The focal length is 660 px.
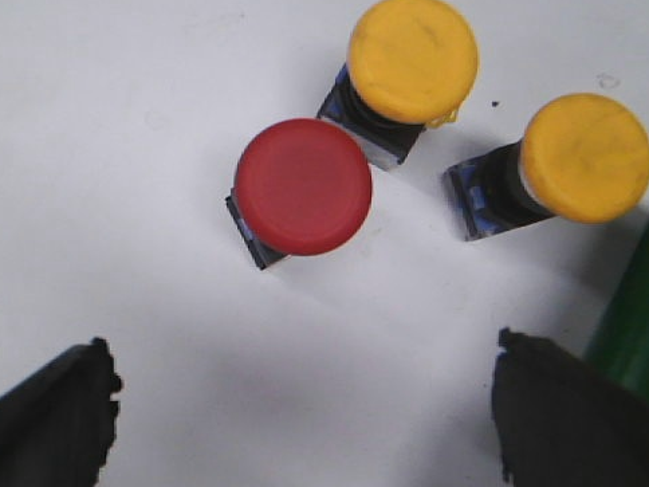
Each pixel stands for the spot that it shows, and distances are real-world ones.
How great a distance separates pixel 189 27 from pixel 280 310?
0.116 meters

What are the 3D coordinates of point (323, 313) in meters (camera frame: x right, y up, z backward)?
(0.000, -0.027, -0.251)

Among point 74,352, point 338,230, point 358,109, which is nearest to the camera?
point 74,352

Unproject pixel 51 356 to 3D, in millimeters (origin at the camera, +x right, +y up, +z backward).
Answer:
(-98, -41, -236)

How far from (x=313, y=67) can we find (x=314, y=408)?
13.2 centimetres

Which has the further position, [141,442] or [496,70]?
[496,70]

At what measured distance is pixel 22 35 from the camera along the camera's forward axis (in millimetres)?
246

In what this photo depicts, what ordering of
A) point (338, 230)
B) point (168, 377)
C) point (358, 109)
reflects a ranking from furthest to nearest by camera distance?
point (168, 377), point (358, 109), point (338, 230)

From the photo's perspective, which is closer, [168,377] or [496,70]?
[168,377]

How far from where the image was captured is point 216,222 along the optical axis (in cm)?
24.9

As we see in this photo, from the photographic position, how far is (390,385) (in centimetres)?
25.1

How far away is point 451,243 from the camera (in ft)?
0.853

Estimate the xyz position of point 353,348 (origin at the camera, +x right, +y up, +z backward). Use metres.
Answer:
(0.011, -0.040, -0.251)

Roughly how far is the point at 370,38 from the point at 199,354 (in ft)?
0.422

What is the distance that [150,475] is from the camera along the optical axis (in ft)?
0.773

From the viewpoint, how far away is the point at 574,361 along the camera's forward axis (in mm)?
102

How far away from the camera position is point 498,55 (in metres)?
0.271

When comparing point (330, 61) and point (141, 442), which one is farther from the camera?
point (330, 61)

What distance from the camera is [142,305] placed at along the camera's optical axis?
24.2 centimetres

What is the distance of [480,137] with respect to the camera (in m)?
0.266

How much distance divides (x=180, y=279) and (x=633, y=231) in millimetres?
180

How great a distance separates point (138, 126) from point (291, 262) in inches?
3.06

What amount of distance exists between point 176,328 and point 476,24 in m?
0.171
